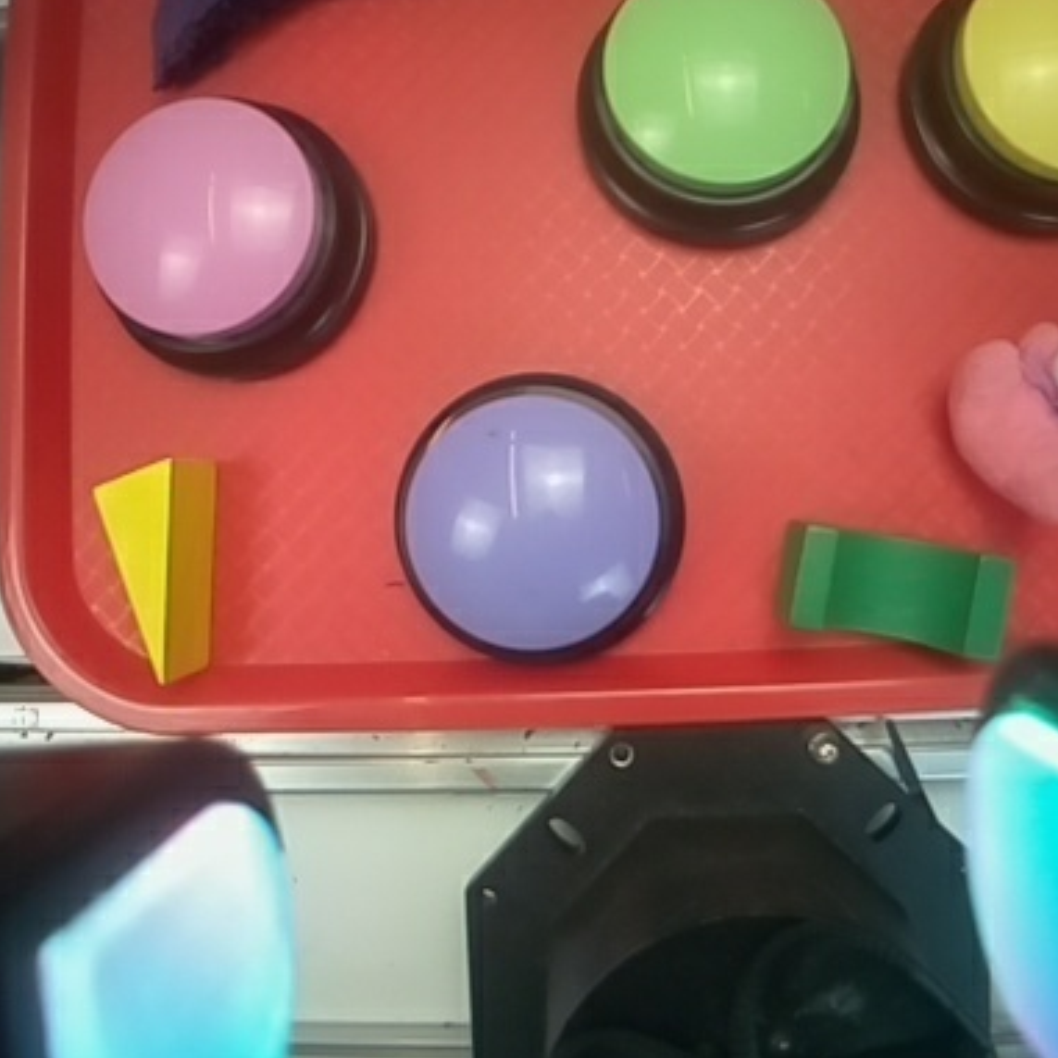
**Question:** How long does the green block seen at x=898, y=587 measure from end to end (centimeters)? Round it.
**Answer:** Roughly 6 cm at its longest.

**Question:** How far is it from the pink button seen at x=229, y=234 over to the pink plush toy seen at x=1053, y=420 (centimeters)? Round it.
**Answer:** It's about 24 cm.

**Question:** Quick check: how far is the green block seen at x=898, y=587 from the red tray seen at x=626, y=684 (centimeters)? Round it.
**Answer:** ~9 cm

**Question:** I want to know how far the pink button seen at x=229, y=234 is from the camera. Measure in centimeters. Round it.
**Answer:** Roughly 26 cm.

**Question:** how wide would u say the green block seen at x=898, y=587 is
Measure in centimeters. Round it.
**Answer:** It's about 3 cm across.

**Question:** Range to the pink plush toy seen at x=1053, y=420 (centimeters)? Round it.
**Answer:** Looks like 26 cm.

